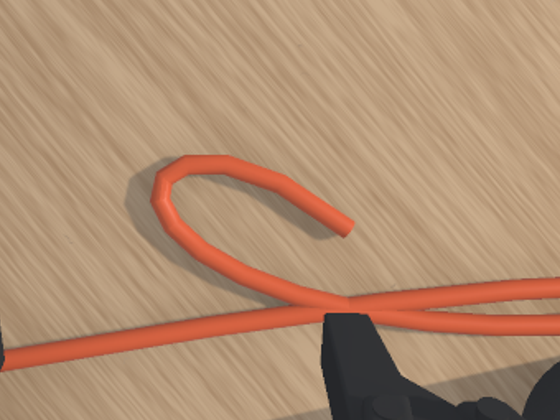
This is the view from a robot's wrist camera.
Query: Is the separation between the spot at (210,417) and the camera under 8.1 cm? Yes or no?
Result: no
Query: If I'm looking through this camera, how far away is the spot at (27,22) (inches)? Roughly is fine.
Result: 7 in
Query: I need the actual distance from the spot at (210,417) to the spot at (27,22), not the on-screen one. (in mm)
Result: 126 mm
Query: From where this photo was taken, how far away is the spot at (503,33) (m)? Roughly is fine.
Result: 0.20 m
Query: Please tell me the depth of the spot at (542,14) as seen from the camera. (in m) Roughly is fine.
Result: 0.20 m
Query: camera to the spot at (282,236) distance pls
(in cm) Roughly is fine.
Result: 20 cm
